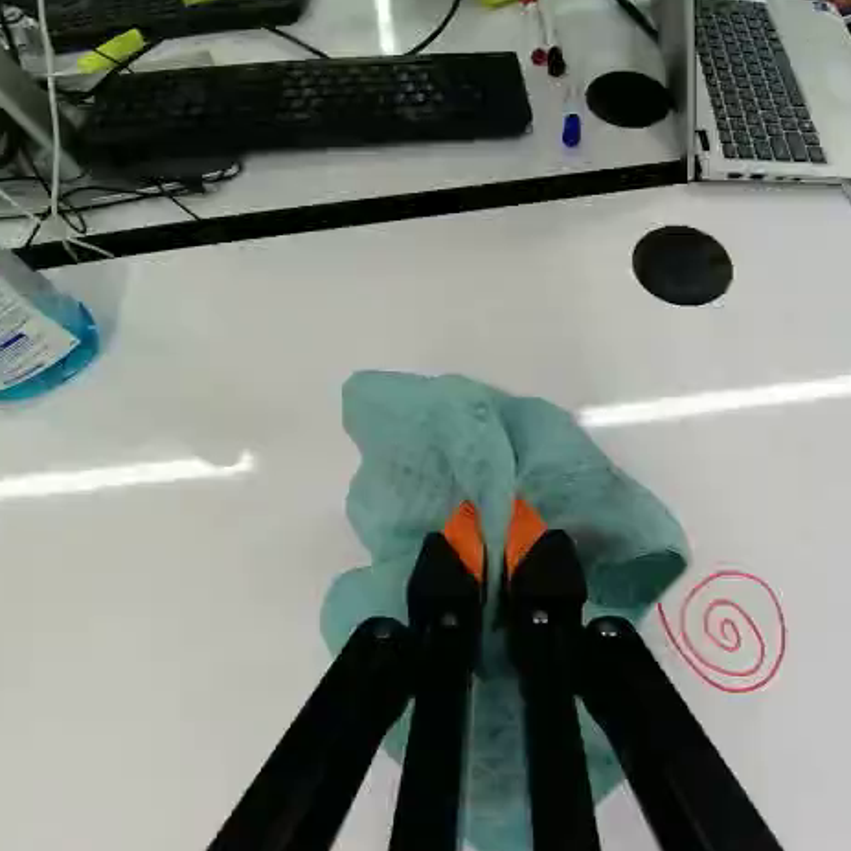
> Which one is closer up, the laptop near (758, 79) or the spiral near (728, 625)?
That's the spiral.
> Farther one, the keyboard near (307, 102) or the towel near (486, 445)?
The more distant is the keyboard.
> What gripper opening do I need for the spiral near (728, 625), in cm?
7.9 cm or so.
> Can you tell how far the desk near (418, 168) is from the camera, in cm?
I'd estimate 43.3 cm.
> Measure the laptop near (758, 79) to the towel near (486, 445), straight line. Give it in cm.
It comes to 55.5 cm.
